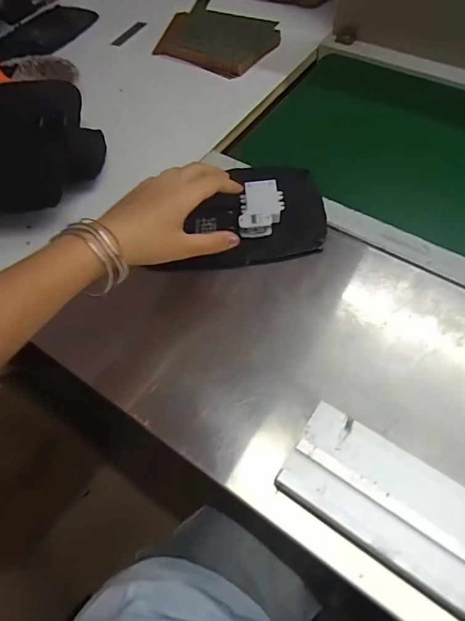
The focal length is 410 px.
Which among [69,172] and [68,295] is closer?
[68,295]

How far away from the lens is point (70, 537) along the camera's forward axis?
37.38 inches

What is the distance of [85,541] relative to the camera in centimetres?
97.1

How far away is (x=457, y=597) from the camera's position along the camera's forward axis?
0.893ft

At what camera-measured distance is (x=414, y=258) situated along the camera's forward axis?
1.466 ft

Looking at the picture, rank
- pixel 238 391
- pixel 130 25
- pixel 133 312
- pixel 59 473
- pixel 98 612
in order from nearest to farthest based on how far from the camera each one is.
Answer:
pixel 98 612
pixel 133 312
pixel 238 391
pixel 130 25
pixel 59 473

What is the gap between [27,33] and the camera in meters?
0.798

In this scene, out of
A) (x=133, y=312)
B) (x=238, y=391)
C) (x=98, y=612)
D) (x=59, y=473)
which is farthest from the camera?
(x=59, y=473)

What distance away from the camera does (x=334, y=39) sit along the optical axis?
2.250ft

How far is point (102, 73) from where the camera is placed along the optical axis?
657 millimetres

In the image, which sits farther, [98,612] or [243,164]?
[243,164]

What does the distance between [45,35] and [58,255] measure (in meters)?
0.717

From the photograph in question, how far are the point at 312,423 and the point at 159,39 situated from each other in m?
0.754

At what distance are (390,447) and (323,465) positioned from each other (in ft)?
0.187

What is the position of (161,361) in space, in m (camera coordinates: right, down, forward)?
(-0.094, 0.068, 0.547)

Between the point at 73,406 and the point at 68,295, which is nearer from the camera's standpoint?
the point at 68,295

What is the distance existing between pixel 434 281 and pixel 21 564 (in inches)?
37.93

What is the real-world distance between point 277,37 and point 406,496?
721 millimetres

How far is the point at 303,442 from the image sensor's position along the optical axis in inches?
12.92

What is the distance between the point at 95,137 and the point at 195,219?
22.9 centimetres

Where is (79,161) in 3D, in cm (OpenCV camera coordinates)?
(-19.8, -19.3, 53.4)

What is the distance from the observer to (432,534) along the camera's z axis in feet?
0.963

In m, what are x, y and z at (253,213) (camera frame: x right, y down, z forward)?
(0.024, -0.107, 0.458)
